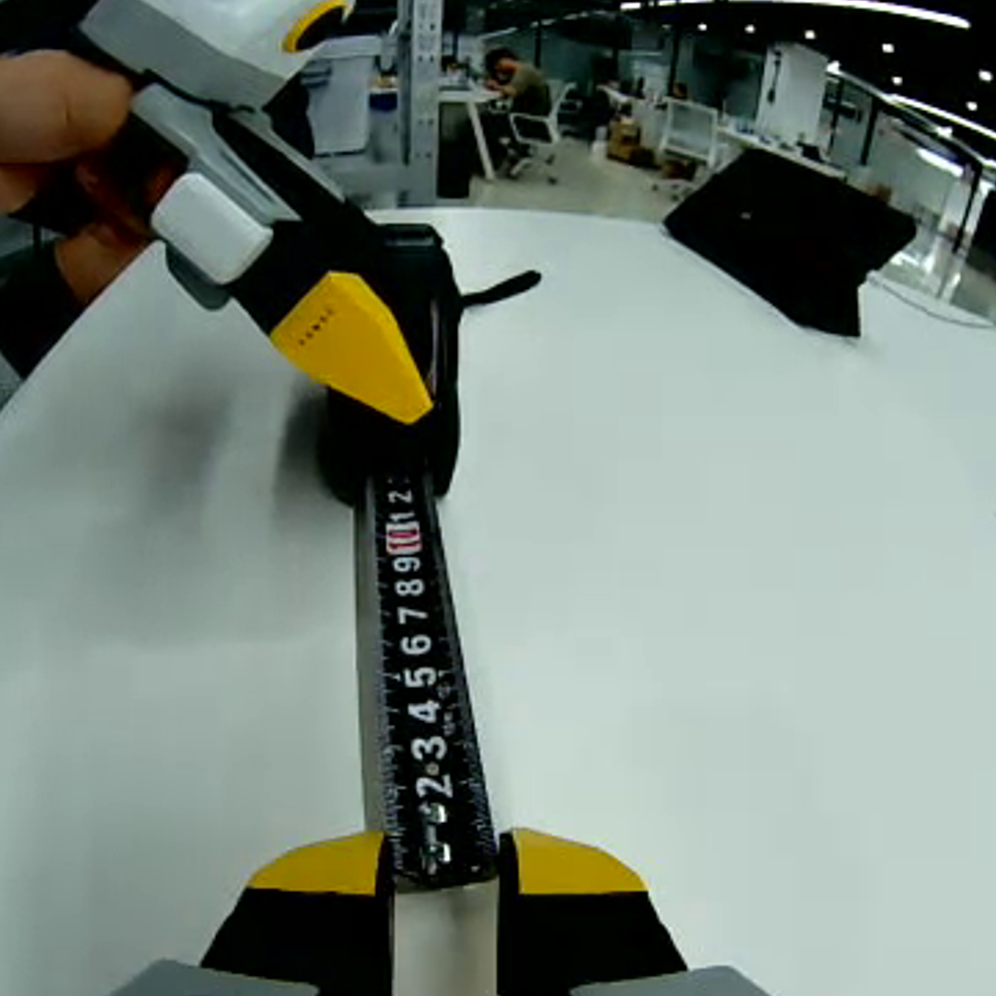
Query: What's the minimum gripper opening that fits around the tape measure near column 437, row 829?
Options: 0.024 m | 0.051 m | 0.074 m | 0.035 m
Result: 0.024 m
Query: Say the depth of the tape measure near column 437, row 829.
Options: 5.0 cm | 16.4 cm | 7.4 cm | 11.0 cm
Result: 11.0 cm
